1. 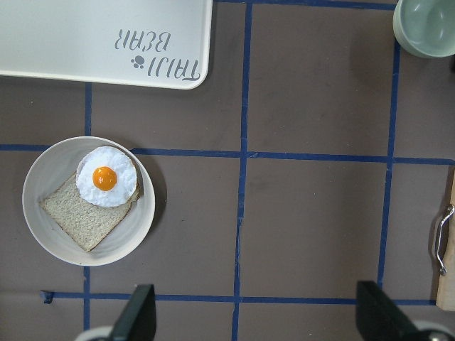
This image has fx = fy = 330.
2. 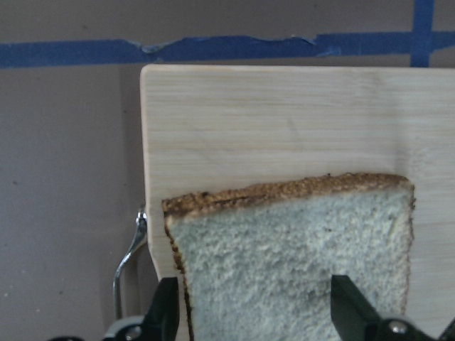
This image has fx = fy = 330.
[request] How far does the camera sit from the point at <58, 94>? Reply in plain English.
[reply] About 14.2 cm.
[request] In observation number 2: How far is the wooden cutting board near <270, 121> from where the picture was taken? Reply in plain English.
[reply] It's roughly 14.3 cm from the lens.
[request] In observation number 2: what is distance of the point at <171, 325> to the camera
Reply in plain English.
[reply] Roughly 13.3 cm.
